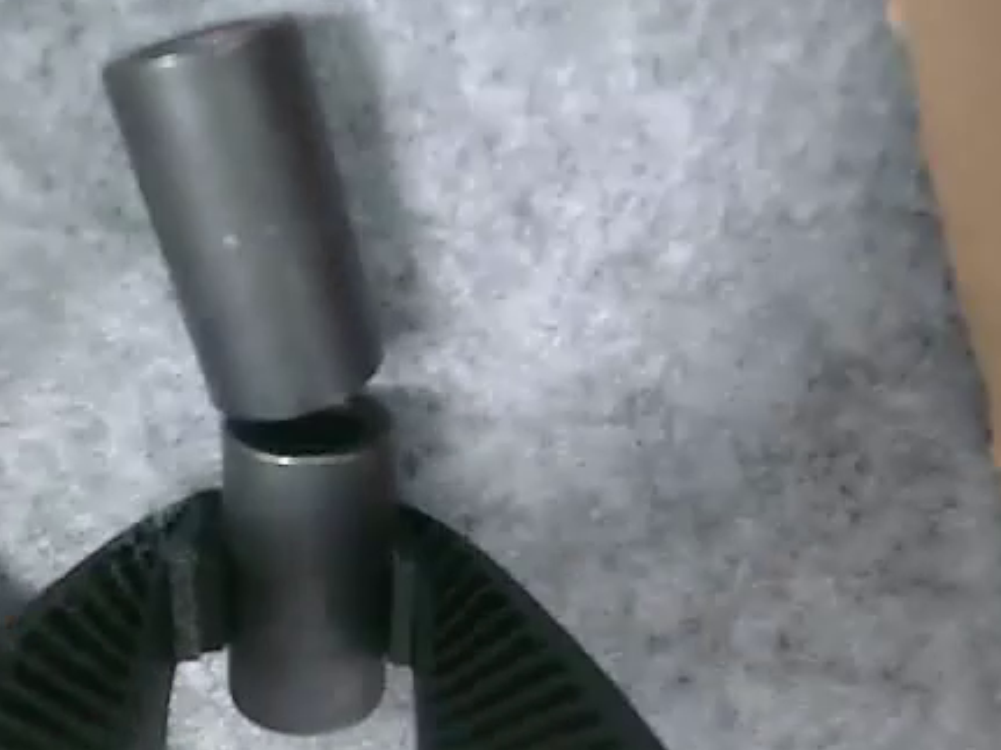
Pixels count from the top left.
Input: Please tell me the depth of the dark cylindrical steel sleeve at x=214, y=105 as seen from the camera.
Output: Depth: 0.088 m.
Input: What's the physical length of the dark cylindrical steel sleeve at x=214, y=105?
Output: That's around 0.035 m.
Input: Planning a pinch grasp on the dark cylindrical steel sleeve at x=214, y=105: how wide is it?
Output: 0.017 m wide.
